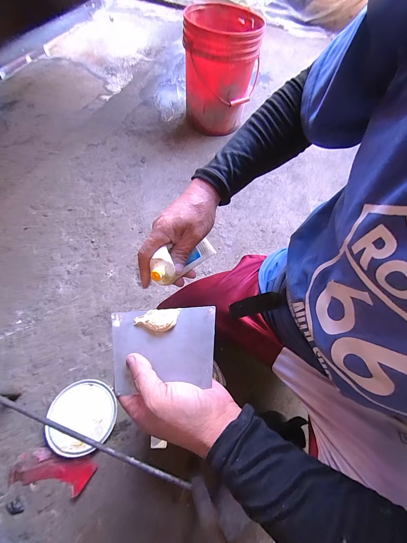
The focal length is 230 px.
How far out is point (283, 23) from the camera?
1.922m

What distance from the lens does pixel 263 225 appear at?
35.32 inches

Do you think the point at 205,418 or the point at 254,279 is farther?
the point at 254,279

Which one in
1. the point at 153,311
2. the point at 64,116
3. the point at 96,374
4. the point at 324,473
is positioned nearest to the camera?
the point at 324,473

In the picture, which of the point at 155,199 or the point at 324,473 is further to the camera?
the point at 155,199

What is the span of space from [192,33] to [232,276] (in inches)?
35.89

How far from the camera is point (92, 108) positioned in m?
1.344

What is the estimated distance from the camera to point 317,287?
0.259m

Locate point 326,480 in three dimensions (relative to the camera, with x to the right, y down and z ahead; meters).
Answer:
(0.101, 0.172, 0.192)

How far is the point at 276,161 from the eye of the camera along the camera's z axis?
341 millimetres

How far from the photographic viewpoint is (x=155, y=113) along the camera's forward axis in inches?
47.00

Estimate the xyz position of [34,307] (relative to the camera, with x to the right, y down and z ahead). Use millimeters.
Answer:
(-483, 102, 669)

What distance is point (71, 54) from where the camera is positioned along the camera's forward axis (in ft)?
5.090

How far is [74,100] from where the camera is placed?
1.283 m

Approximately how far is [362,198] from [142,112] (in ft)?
4.356

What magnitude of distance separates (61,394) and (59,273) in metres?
0.349

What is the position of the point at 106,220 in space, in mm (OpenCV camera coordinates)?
(-346, -182, 836)

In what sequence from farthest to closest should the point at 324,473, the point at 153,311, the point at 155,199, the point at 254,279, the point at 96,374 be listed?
the point at 155,199 → the point at 96,374 → the point at 254,279 → the point at 153,311 → the point at 324,473

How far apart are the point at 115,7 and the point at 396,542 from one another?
302.9cm

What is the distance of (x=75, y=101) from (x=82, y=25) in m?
1.059

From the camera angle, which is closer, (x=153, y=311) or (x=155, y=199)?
(x=153, y=311)

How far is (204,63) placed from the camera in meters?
0.862

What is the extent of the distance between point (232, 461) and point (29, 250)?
2.741 ft
